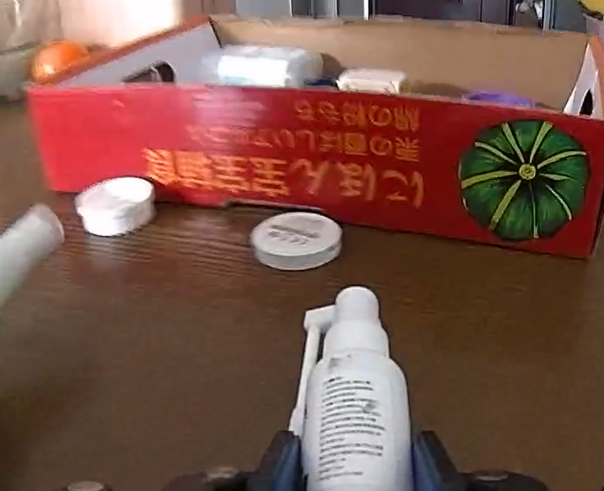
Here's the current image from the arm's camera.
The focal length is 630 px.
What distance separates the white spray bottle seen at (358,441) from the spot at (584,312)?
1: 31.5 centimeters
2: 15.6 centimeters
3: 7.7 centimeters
2: 15.6 centimeters
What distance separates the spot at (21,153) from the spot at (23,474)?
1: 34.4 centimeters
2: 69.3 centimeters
1: 34.4 centimeters
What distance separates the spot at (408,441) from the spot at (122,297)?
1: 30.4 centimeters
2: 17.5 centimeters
2: 17.5 centimeters
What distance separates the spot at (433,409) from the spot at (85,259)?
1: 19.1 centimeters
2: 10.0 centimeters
1: 19.1 centimeters
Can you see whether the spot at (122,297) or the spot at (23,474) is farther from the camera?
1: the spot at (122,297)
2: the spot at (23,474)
1: the spot at (122,297)
